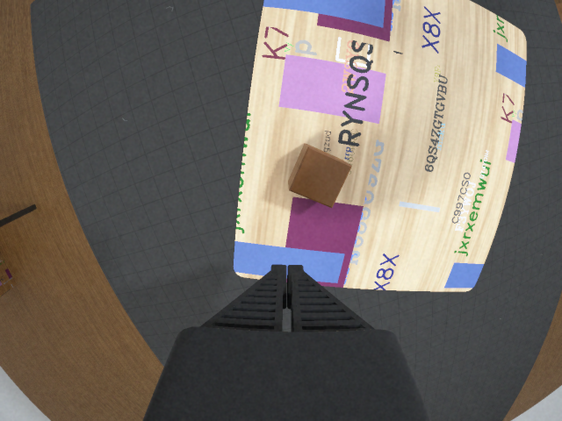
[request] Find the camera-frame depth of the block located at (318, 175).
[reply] It's 19 centimeters away.
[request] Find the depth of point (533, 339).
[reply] It's 31 centimeters away.
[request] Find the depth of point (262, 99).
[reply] It's 21 centimeters away.
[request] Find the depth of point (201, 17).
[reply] It's 19 centimeters away.
